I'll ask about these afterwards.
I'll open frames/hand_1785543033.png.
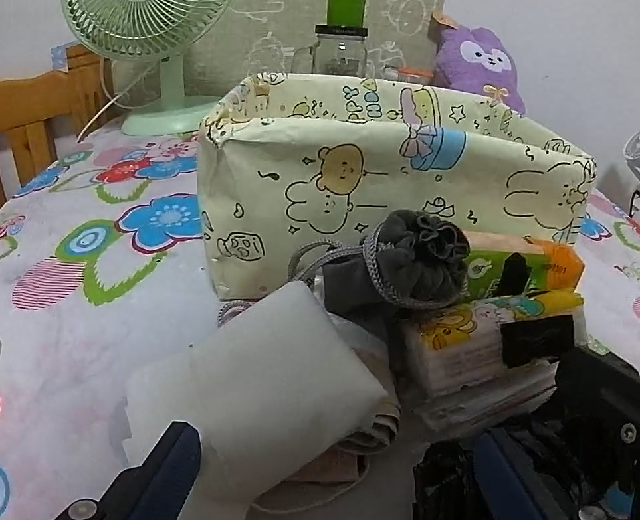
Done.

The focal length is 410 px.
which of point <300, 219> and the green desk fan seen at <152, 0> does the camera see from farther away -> The green desk fan seen at <152, 0>
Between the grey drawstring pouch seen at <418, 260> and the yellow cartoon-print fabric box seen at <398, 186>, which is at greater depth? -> The yellow cartoon-print fabric box
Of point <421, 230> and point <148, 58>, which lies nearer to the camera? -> Point <421, 230>
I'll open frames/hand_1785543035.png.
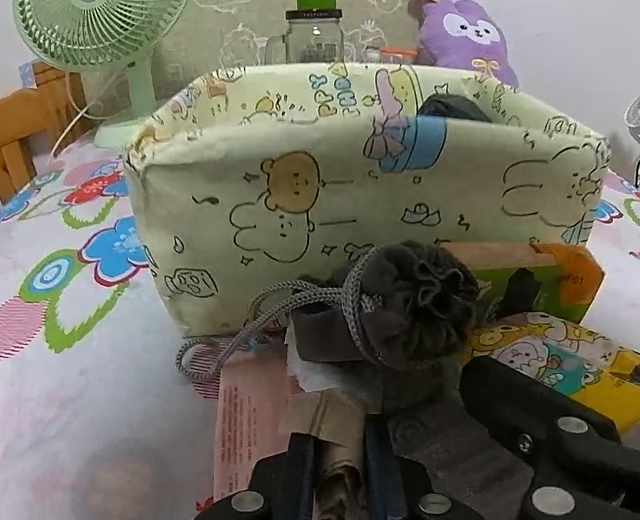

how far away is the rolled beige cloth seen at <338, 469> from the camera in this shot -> ~9cm
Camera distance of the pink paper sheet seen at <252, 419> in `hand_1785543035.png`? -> ~14cm
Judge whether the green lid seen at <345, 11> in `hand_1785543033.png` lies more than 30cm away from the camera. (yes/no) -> Yes
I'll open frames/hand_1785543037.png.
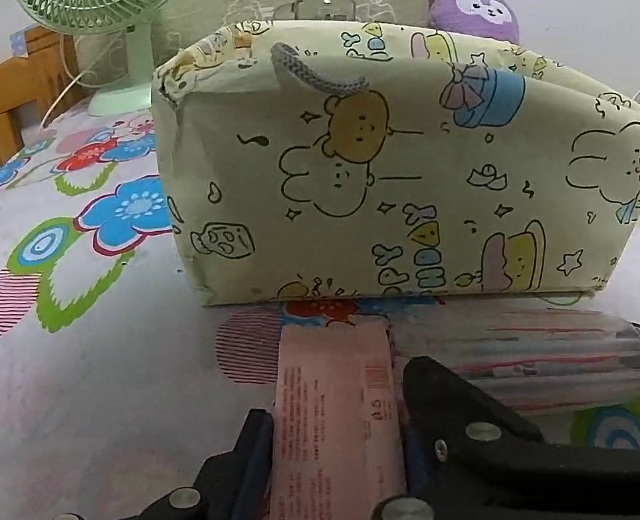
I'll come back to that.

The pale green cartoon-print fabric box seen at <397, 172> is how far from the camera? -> ~13cm
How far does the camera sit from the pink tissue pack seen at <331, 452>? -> ~11cm
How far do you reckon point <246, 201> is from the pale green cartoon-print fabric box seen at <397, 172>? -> ~5cm
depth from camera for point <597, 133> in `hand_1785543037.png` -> ~12cm
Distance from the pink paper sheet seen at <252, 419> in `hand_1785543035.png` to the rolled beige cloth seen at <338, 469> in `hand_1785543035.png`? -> ~6cm
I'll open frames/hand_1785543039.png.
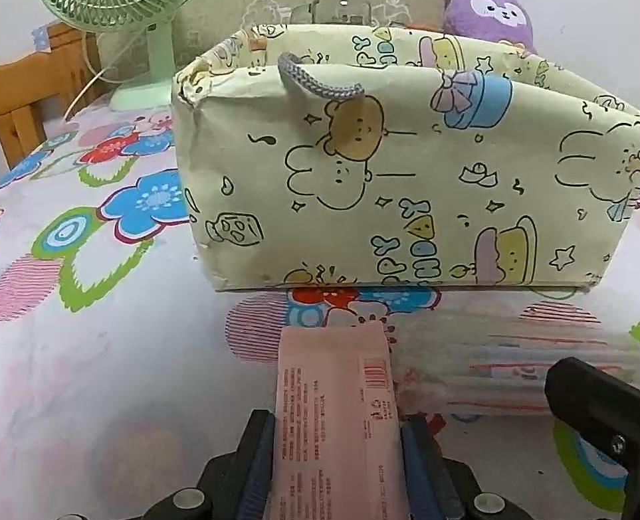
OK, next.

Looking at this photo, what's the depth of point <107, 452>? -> ~12cm
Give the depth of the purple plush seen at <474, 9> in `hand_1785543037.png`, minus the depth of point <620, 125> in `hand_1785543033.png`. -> -22cm
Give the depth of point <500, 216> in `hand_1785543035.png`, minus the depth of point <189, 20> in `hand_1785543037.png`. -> -37cm
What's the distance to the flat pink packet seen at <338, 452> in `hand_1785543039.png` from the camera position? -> ~11cm
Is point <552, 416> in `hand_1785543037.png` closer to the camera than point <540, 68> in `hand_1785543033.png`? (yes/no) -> Yes
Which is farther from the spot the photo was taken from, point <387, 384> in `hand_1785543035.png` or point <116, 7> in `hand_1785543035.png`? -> Point <116, 7> in `hand_1785543035.png`
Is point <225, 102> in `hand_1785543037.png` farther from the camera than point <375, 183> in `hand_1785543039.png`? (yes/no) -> No
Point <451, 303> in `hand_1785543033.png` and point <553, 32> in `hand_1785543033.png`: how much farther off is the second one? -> ~43cm
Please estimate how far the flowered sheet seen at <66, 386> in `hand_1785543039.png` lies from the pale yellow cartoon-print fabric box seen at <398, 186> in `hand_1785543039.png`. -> ~15cm
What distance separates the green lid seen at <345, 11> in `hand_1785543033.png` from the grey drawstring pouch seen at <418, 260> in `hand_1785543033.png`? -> ~48cm
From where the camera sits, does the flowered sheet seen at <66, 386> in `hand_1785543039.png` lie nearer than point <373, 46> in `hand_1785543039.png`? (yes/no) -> Yes
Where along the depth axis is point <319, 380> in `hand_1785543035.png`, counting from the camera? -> ~12cm
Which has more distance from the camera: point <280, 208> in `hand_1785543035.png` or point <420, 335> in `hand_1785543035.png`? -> Point <280, 208> in `hand_1785543035.png`
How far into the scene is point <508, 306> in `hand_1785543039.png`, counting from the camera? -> ~18cm
